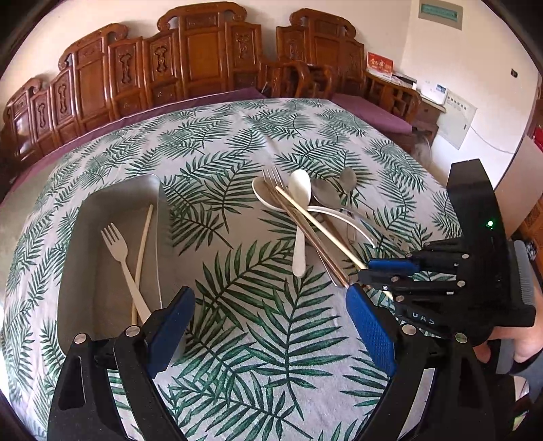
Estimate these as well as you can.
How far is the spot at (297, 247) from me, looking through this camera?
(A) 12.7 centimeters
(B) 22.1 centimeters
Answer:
B
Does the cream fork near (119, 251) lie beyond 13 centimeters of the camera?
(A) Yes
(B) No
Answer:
A
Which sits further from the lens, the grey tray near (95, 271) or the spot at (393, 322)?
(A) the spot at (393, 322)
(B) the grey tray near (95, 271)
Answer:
B
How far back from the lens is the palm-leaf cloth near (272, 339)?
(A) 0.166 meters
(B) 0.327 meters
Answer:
A
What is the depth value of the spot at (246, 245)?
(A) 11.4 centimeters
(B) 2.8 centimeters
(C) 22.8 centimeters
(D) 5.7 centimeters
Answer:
C
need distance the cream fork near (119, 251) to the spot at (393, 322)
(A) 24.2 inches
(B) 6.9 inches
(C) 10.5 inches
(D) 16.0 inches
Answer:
C
